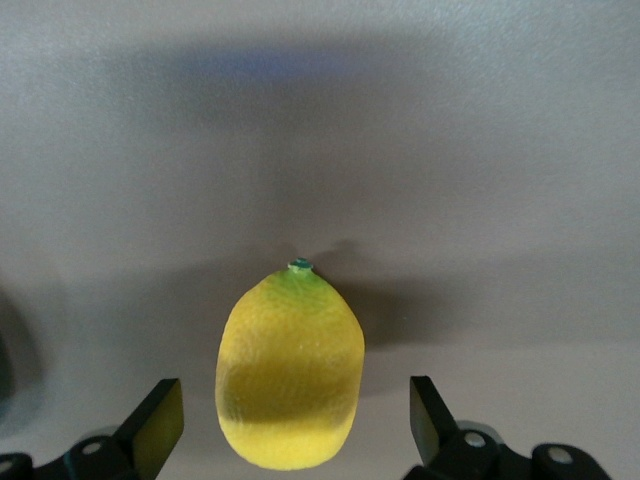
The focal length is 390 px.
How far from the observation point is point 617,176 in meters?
0.150

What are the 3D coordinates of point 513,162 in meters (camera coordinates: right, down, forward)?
(0.076, -0.031, 0.152)

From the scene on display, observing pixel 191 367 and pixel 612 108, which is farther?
pixel 191 367

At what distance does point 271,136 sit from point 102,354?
0.170m

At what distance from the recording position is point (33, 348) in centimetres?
23.3

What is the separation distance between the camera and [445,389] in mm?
206

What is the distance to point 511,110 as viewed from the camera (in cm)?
14.5

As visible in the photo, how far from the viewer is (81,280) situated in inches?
8.12

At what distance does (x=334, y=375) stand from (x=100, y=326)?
14.7 centimetres

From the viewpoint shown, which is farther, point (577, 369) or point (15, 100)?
point (577, 369)

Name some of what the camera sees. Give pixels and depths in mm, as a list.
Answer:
- lemon (290,375): 146 mm

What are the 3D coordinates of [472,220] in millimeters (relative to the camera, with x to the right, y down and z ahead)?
(64, -9, 165)

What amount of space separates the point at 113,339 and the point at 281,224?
0.128 meters

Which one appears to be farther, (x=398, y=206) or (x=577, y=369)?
(x=577, y=369)

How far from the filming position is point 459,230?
0.167 m

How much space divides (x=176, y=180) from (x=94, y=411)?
179mm

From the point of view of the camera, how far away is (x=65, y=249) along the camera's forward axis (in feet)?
0.653

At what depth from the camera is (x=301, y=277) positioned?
0.169 metres
